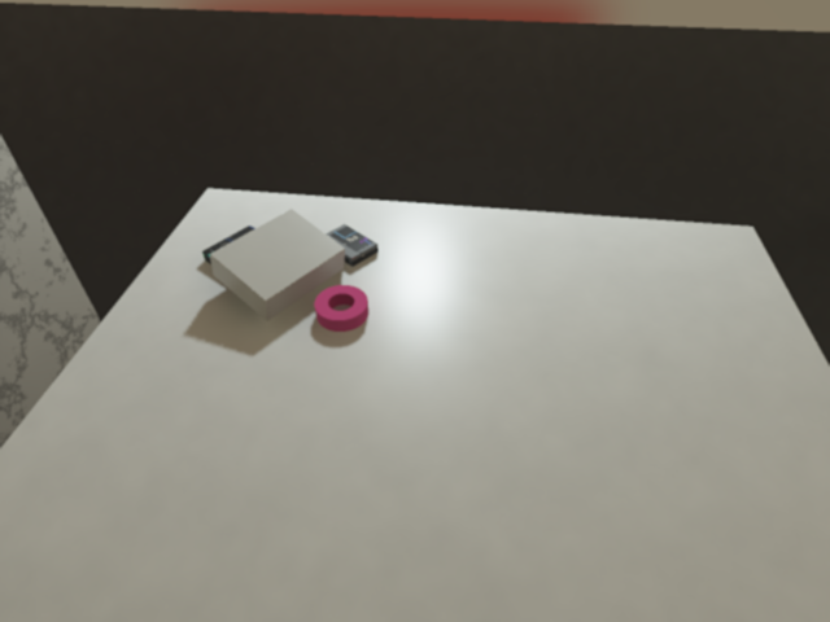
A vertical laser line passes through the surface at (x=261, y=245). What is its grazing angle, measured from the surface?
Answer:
Approximately 78 degrees
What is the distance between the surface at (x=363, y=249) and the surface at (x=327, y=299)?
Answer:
Approximately 11.4 centimeters
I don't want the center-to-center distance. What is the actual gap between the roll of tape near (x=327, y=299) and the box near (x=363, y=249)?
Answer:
Approximately 5.9 centimeters
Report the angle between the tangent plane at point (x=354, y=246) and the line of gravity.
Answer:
Approximately 89 degrees
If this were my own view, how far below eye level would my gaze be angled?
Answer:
Approximately 43 degrees
